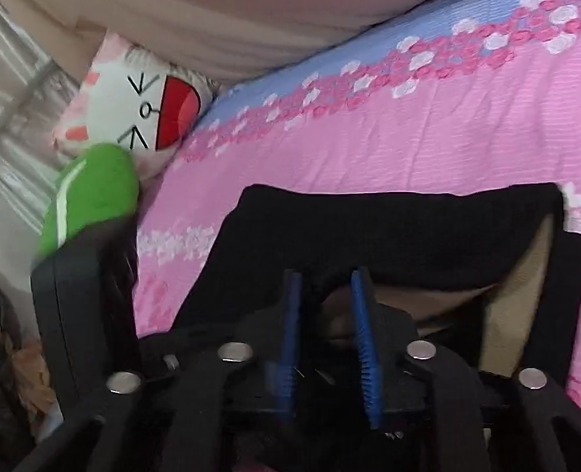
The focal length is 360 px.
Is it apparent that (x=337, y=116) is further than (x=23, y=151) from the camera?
No

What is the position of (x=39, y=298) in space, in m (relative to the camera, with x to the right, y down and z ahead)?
(-0.079, 0.022, 0.095)

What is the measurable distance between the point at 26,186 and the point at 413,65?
974 mm

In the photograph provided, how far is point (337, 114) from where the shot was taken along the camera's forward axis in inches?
17.64

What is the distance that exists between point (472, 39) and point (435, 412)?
0.419m

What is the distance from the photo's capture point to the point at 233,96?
2.766ft

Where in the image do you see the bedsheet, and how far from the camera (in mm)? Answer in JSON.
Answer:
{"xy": [498, 124], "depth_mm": 258}

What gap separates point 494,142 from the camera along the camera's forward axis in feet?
0.832

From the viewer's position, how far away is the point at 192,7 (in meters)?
0.570

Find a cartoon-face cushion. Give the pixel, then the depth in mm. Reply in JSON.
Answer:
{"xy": [138, 113], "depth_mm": 820}

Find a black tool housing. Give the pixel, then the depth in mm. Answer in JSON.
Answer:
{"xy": [84, 301], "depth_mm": 100}

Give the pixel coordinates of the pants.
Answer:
(410, 231)

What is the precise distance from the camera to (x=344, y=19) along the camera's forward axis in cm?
51.1

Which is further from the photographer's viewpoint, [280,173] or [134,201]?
[134,201]

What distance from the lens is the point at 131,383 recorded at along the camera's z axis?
0.242 ft

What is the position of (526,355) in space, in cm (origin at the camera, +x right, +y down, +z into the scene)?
(10.8, 6.1, 14.1)

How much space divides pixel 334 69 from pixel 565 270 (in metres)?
0.497

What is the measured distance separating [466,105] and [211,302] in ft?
0.963

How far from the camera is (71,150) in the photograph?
843 mm

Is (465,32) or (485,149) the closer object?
(485,149)

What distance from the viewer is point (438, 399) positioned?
0.215ft
